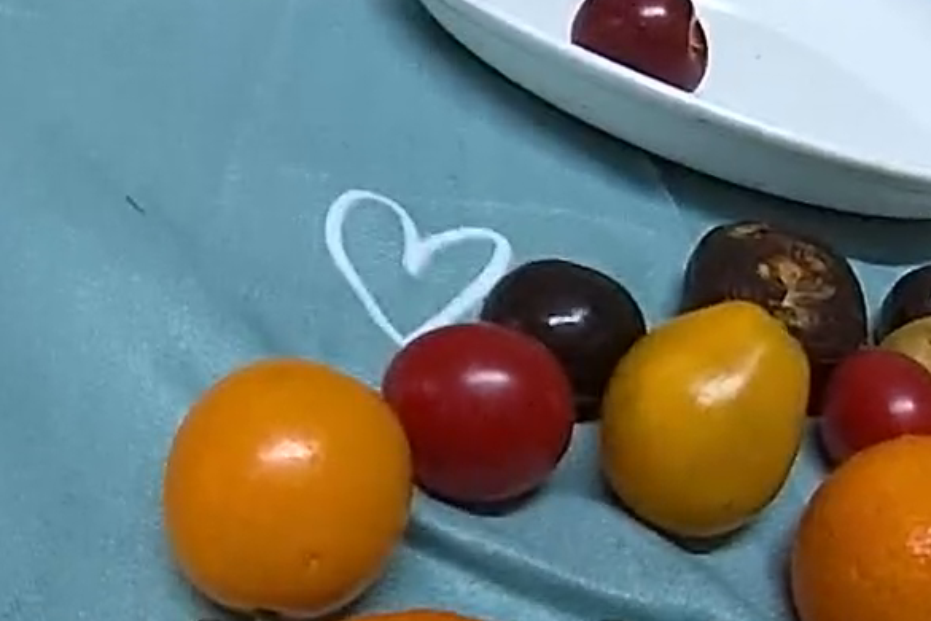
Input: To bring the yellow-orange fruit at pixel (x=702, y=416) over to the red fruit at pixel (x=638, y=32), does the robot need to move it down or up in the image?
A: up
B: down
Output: A
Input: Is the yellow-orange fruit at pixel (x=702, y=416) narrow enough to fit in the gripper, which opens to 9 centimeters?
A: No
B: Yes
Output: B
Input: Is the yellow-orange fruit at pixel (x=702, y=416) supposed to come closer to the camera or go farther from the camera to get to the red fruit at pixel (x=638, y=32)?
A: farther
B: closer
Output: A
